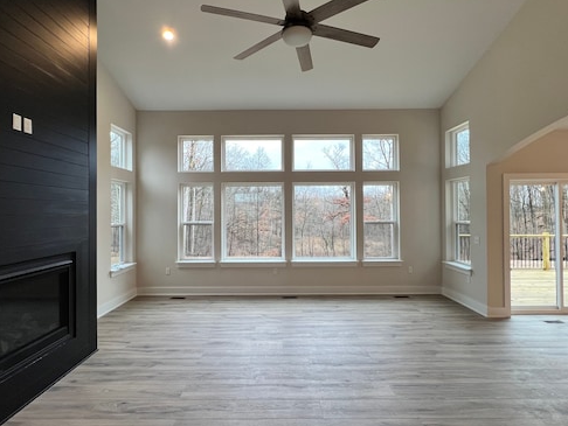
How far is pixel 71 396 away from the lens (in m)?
2.82

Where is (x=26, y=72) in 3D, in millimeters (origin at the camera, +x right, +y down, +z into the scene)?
(-1918, -1045, 2735)

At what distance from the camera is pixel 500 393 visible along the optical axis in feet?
9.42

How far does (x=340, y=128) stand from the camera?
6.33 m

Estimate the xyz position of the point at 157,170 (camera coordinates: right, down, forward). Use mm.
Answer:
(-2143, -714, 6269)

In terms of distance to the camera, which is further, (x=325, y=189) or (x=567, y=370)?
(x=325, y=189)

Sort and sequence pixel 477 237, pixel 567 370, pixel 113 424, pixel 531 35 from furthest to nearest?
pixel 477 237 → pixel 531 35 → pixel 567 370 → pixel 113 424

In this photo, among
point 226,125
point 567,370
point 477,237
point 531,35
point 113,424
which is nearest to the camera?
point 113,424

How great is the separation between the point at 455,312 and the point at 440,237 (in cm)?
152

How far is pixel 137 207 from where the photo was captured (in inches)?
245

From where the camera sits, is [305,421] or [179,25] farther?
[179,25]

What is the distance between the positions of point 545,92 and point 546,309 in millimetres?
3010

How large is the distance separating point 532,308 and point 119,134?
6.56 m

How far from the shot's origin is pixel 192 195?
639 cm

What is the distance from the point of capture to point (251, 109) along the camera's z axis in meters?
6.24

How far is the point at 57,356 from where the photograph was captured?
310 centimetres

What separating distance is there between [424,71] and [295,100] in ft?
6.43

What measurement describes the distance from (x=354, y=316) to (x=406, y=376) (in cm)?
182

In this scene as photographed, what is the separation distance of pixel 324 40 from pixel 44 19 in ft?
9.78

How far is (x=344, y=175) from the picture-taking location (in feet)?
20.9

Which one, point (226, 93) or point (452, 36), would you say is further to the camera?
point (226, 93)

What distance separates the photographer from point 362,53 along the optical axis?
4.88 meters

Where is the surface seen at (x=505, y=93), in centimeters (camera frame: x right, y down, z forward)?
(269, -145, 459)
